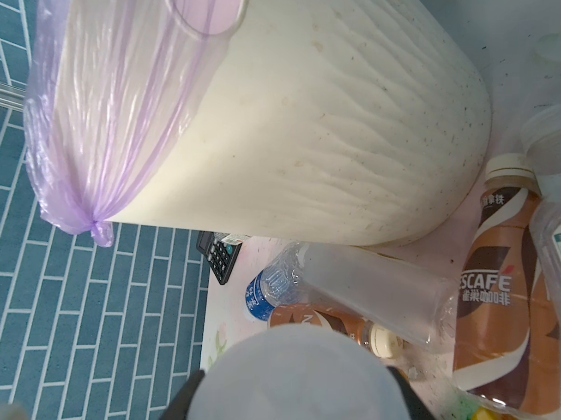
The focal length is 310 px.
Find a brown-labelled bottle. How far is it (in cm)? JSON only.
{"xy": [506, 363], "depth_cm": 18.7}
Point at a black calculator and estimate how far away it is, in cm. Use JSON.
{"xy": [220, 253], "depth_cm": 70.5}
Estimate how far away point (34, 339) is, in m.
0.62
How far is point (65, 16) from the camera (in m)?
0.11
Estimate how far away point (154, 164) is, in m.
0.15
